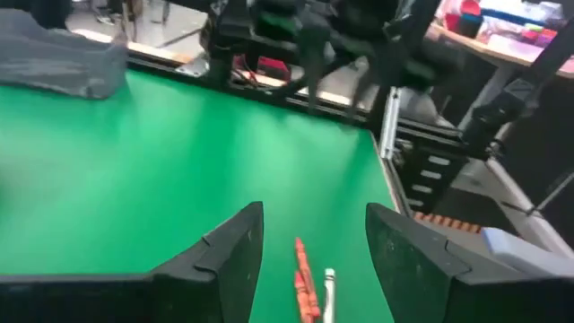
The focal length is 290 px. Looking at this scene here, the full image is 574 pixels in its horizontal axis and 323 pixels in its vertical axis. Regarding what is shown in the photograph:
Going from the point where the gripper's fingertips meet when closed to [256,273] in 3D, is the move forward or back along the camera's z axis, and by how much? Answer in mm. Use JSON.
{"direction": "back", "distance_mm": 19}

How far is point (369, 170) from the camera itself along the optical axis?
0.50 meters

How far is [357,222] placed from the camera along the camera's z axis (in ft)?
1.26

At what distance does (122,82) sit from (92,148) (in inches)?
8.67

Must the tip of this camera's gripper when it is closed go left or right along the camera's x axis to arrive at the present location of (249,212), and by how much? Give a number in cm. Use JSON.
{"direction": "left", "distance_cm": 2.3}

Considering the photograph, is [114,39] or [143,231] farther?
[114,39]

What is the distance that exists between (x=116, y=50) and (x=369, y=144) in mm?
492

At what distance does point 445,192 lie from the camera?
2.298 feet

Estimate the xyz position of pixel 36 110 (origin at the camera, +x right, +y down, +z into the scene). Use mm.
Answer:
(-368, -77, 417)

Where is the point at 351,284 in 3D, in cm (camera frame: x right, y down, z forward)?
(6.4, 12.5, 30.1)

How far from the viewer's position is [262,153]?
0.46 metres

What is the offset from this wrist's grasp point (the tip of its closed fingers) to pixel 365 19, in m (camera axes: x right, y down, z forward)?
(0.054, -0.142, 0.135)

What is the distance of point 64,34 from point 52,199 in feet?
1.33

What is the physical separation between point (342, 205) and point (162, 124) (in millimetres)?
309

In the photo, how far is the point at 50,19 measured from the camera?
0.55 meters

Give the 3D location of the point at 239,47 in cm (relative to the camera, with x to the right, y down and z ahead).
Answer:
(-10.0, -23.2, 57.5)

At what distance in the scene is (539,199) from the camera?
2.31 meters

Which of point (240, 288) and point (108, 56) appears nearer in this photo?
point (240, 288)

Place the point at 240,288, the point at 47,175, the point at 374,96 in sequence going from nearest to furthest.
the point at 240,288 → the point at 47,175 → the point at 374,96

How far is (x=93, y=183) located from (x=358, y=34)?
32.5 cm

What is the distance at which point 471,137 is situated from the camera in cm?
66.0

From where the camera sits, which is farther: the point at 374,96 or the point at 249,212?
the point at 374,96

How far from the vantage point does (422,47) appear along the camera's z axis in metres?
0.25

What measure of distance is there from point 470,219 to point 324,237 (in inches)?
77.83

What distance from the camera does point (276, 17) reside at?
24.4 cm

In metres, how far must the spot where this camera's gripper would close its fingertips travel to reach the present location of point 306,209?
0.28

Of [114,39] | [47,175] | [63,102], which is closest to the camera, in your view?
[47,175]
